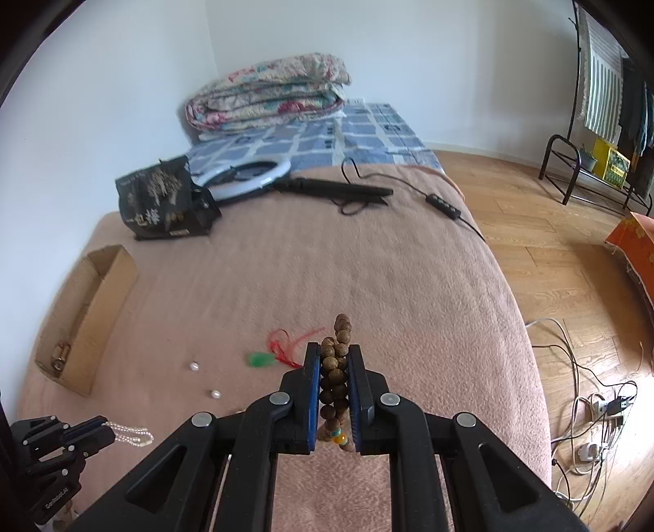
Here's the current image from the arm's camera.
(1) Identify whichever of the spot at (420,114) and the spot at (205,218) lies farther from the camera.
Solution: the spot at (420,114)
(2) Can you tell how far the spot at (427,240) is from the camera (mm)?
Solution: 344 mm
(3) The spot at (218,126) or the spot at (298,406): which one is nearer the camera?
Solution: the spot at (298,406)
